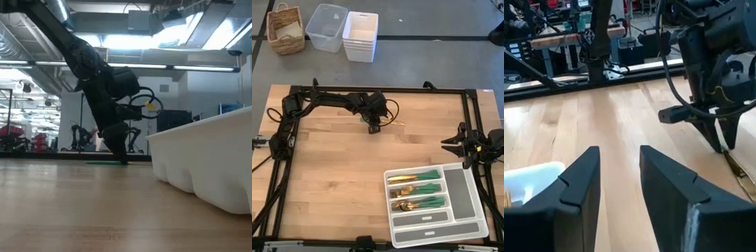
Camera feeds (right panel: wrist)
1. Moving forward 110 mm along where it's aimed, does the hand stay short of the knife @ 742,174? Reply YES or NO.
YES
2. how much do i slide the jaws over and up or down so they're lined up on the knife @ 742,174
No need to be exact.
right by 208 mm, down by 149 mm
